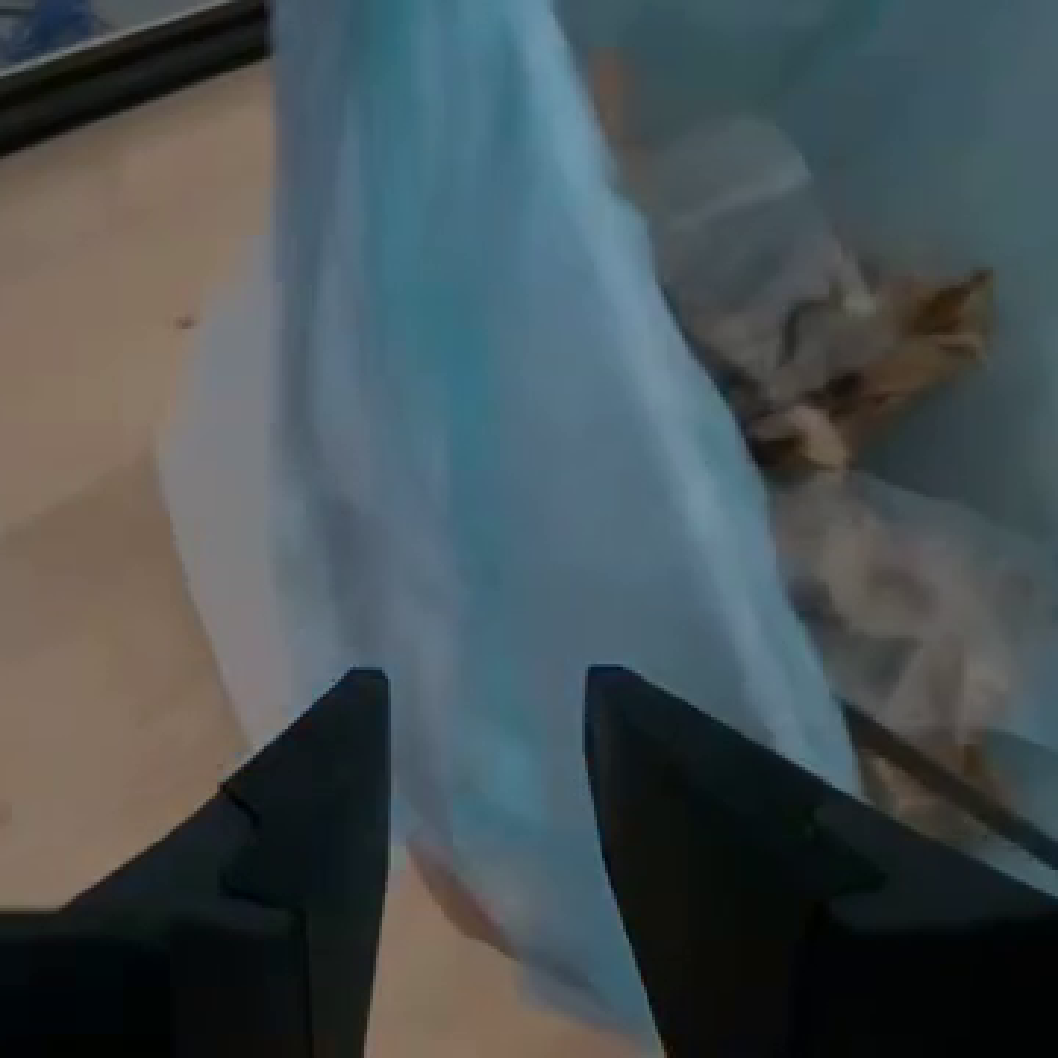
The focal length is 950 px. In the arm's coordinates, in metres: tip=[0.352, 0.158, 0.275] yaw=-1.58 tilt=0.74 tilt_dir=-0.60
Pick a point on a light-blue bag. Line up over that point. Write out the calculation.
Light-blue bag: at (506, 533)
Where the gripper would land: (101, 756)
Offset right in the picture ≈ 0.010 m
Offset up in the picture ≈ 0.024 m
Picture right, in the arm's axes = (cos(yaw), sin(yaw)) = (cos(-1.58), sin(-1.58)) = (-0.009, -1.000)
Picture up, in the arm's axes = (-sin(yaw), cos(yaw)) = (1.000, -0.009)
Move = offset right × picture right + offset up × picture up = 0.010 × (-0.009, -1.000) + 0.024 × (1.000, -0.009) = (0.024, -0.010) m
Goal = tip + move = (0.352, 0.158) + (0.024, -0.010) = (0.376, 0.148) m
Distance to move = √(0.024² + (-0.010)²) = 0.026 m
Lined up already (within 0.02 m)? 0.026 ≥ 0.02, so no
